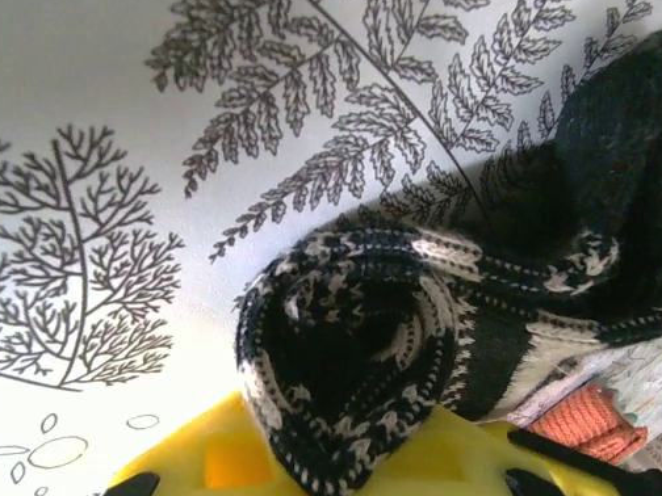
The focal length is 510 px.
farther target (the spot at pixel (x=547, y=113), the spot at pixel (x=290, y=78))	the spot at pixel (x=547, y=113)
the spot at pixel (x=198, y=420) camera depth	77 mm
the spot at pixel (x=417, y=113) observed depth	73 mm
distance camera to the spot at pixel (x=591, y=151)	85 mm
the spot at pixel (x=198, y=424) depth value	77 mm
